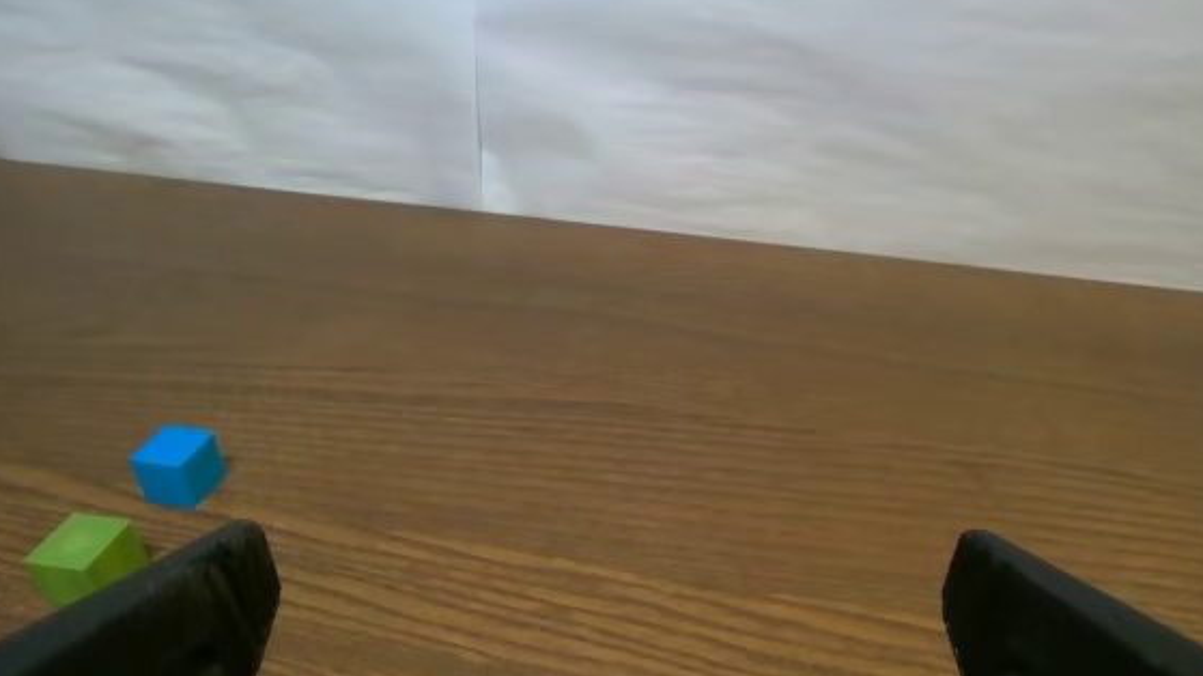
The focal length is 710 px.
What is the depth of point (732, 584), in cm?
31.2
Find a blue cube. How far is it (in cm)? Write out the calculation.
Position in the image: (175, 461)
Edge pixels: (147, 498), (211, 434)
Span in the image = sqrt((211 - 147)^2 + (498 - 434)^2) = 91 px
Actual span: about 4.1 cm
Distance from the camera = focal length * actual span / span in the image = 710 * 4.1 / 91 = 32.0 cm
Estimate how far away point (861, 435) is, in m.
0.406
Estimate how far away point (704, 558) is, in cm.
32.3
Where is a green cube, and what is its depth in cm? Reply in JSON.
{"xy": [89, 552], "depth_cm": 27.2}
